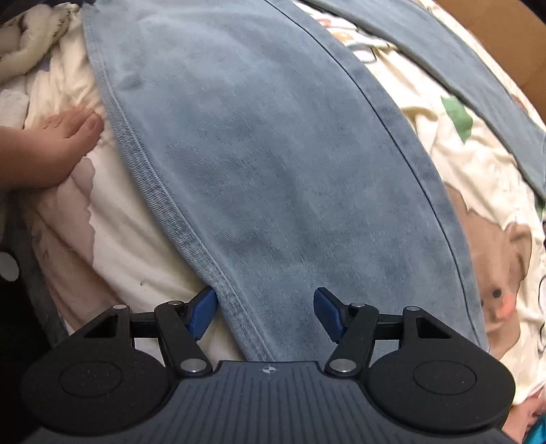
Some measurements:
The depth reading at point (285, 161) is 0.190 meters.
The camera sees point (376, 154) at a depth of 0.194 meters.
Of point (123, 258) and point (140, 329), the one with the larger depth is point (123, 258).
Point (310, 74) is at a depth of 0.197 meters.
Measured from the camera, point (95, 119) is 0.185 meters away.
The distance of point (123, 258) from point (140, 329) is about 0.111 meters.
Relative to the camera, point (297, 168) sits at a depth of 0.190 meters.
